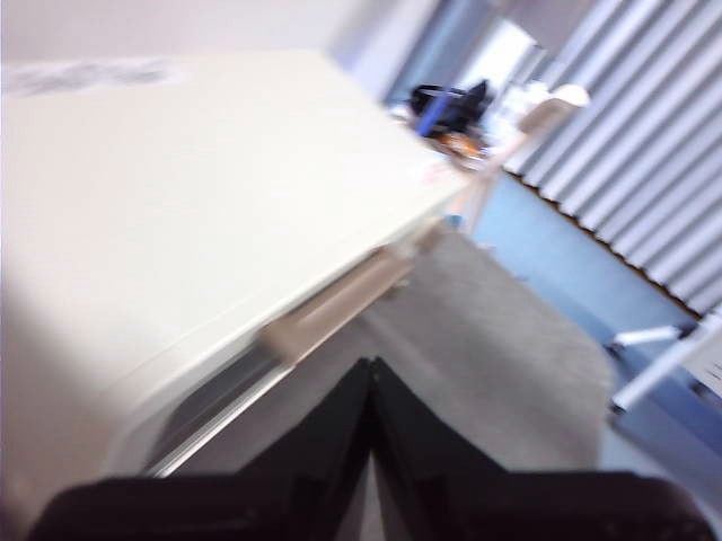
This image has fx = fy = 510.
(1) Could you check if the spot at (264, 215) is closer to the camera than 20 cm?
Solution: No.
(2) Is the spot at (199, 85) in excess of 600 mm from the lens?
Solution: No.
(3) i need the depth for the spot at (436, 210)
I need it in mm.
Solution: 428 mm.
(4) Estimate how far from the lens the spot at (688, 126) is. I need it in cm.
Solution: 238.8 cm.
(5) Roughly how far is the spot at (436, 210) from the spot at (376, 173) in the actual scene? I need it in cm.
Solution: 6.6 cm.
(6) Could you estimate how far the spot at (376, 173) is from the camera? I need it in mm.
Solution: 393 mm.
